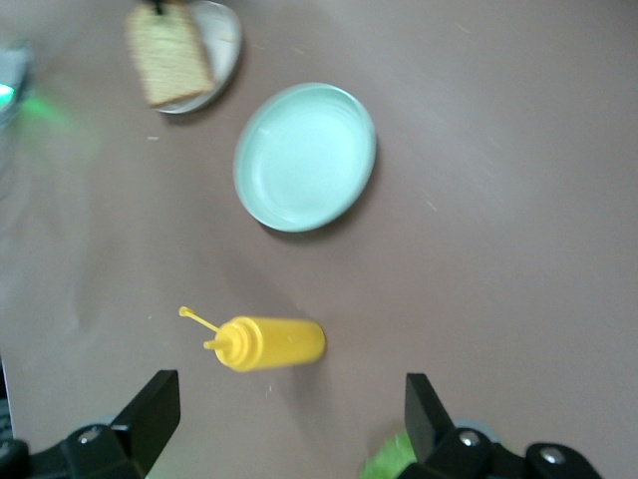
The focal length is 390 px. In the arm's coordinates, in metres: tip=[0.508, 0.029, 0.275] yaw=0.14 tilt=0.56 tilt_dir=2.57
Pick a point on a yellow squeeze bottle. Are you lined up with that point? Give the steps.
Yellow squeeze bottle: pixel (249, 343)
Going straight down, the gripper lands at: (423, 352)
Offset right in the image ≈ -0.119 m
Offset up in the image ≈ 0.013 m
Image right, in the arm's axes = (cos(yaw), sin(yaw)) = (cos(0.14), sin(0.14)) = (0.990, 0.140)
Image up, in the arm's axes = (-sin(yaw), cos(yaw)) = (-0.140, 0.990)
Move = offset right × image right + offset up × image up = -0.119 × (0.990, 0.140) + 0.013 × (-0.140, 0.990) = (-0.120, -0.004) m
Goal = tip + move = (0.508, 0.029) + (-0.120, -0.004) = (0.388, 0.025) m
Length of the move = √((-0.120)² + (-0.004)²) = 0.120 m
Lined up (within 0.02 m)? 0.120 ≥ 0.02, so no
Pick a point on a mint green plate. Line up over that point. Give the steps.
Mint green plate: pixel (306, 149)
Going straight down, the gripper lands at: (423, 352)
Offset right in the image ≈ -0.134 m
Offset up in the image ≈ 0.262 m
Image right, in the arm's axes = (cos(yaw), sin(yaw)) = (cos(0.14), sin(0.14)) = (0.990, 0.140)
Image up, in the arm's axes = (-sin(yaw), cos(yaw)) = (-0.140, 0.990)
Move = offset right × image right + offset up × image up = -0.134 × (0.990, 0.140) + 0.262 × (-0.140, 0.990) = (-0.169, 0.241) m
Goal = tip + move = (0.508, 0.029) + (-0.169, 0.241) = (0.339, 0.270) m
Length of the move = √((-0.169)² + 0.241²) = 0.294 m
Lined up to begin with (within 0.02 m)? 0.294 ≥ 0.02, so no
